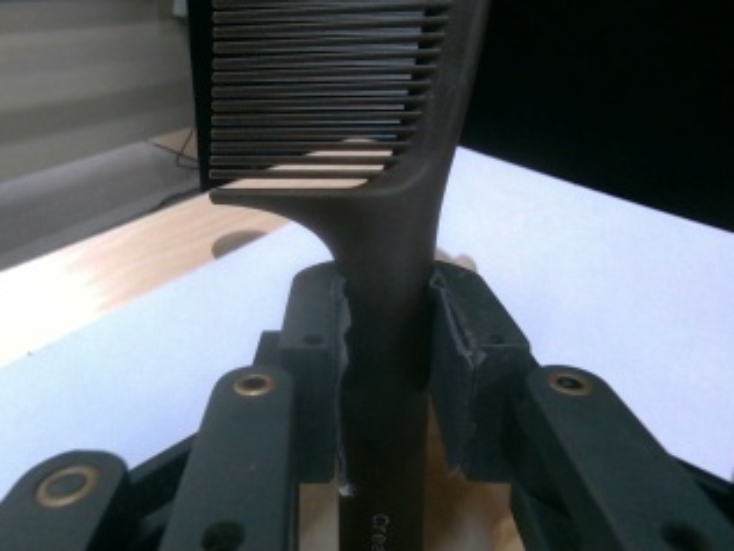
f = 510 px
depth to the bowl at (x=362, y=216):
no bowl in view
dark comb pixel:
(x=389, y=205)
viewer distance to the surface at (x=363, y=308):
0.09 metres
